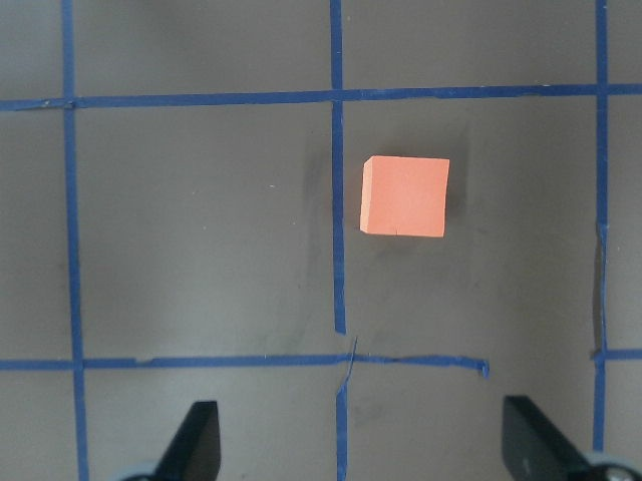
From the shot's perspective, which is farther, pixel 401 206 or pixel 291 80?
pixel 291 80

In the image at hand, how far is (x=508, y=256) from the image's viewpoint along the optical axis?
0.419 meters

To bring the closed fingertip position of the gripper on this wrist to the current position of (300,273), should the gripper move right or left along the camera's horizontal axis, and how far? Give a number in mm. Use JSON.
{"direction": "left", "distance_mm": 32}

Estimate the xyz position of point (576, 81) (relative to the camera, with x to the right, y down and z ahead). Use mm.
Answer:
(224, -142, 409)

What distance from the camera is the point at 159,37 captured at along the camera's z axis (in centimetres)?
41.1

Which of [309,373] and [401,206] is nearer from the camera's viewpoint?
[401,206]

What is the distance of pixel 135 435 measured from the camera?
1.421ft

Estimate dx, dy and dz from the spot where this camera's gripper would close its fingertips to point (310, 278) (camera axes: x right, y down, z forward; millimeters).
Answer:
(-23, -25, 262)

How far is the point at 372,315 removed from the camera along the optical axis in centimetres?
42.4

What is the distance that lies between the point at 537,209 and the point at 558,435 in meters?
0.334

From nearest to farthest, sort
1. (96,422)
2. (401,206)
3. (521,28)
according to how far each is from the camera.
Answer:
1. (401,206)
2. (521,28)
3. (96,422)

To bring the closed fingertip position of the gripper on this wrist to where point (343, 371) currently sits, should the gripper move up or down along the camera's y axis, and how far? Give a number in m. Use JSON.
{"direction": "down", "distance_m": 0.061}

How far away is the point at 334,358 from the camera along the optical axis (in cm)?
42.7

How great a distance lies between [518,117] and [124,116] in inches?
13.77

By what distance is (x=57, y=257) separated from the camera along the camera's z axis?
1.391ft

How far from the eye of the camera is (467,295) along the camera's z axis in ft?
1.384

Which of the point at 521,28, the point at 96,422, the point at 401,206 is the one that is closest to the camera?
the point at 401,206

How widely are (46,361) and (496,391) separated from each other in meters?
0.415

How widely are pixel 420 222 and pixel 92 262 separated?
11.58 inches

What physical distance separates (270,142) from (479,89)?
191 millimetres

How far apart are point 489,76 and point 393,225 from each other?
169 mm

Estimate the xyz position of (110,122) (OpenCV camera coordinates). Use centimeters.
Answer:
(-18.9, -10.7, 41.6)

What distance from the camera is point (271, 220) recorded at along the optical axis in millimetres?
420

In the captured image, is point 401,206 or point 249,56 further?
point 249,56

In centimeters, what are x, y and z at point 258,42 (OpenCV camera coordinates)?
(-5.7, -17.6, 41.1)

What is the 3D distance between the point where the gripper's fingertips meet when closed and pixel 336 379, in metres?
0.276

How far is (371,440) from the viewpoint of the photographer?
430 mm
